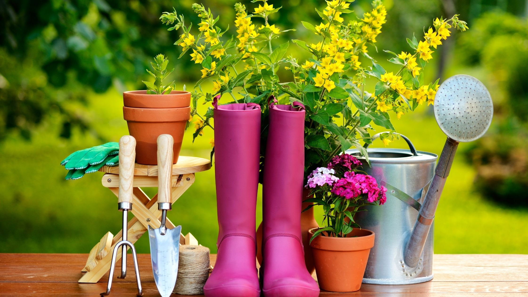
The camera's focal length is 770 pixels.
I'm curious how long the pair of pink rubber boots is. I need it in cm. 37 cm
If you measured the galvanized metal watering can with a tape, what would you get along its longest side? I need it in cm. 47 cm
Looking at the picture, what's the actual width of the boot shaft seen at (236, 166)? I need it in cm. 8 cm
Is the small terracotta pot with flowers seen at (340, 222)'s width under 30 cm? yep
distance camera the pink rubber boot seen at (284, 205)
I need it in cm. 150 cm
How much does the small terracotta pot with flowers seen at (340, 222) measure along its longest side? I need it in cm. 27 cm
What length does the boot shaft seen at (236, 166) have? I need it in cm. 25 cm
